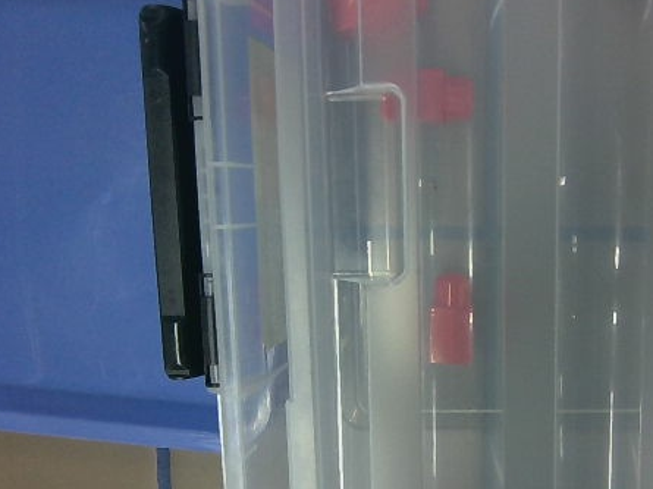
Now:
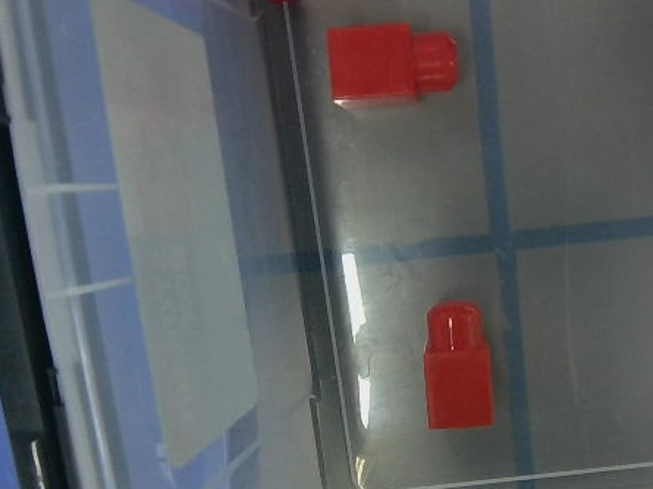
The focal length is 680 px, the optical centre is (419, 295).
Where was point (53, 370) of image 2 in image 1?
[203, 275]
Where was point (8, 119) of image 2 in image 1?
[195, 118]
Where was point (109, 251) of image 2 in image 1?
[244, 206]
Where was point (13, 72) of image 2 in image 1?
[207, 93]
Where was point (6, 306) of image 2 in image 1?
[171, 233]
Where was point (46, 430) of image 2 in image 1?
[186, 315]
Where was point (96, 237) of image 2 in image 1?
[239, 196]
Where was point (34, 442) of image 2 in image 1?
[176, 323]
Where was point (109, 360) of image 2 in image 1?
[238, 273]
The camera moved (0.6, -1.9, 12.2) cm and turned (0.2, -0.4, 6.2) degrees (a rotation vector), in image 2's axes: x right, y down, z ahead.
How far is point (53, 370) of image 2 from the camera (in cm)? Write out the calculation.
In image 1: (203, 275)
Lens distortion: small
With the camera's turn undone = (203, 275) rotated by (-0.2, 0.4, -6.2) degrees = (207, 301)
Parallax in x = 207 - 53 = 154 px
Pixels from centre = 207 - 419 = -212 px
Depth = (focal length · move right - pixels from centre · move ahead) / parallax = (680 · 0.6 - (-212) · 12.2) / 154 = (408 - (-2586.4)) / 154 = 2994.4 / 154 = 19.4 cm
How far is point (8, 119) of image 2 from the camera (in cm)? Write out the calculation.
In image 1: (195, 118)
Lens distortion: small
With the camera's turn undone = (195, 118) rotated by (-0.2, 0.4, -6.2) degrees = (183, 146)
Parallax in x = 183 - 8 = 175 px
Pixels from centre = 183 - 419 = -236 px
Depth = (focal length · move right - pixels from centre · move ahead) / parallax = (680 · 0.6 - (-236) · 12.2) / 175 = (408 - (-2879.2)) / 175 = 3287.2 / 175 = 18.8 cm
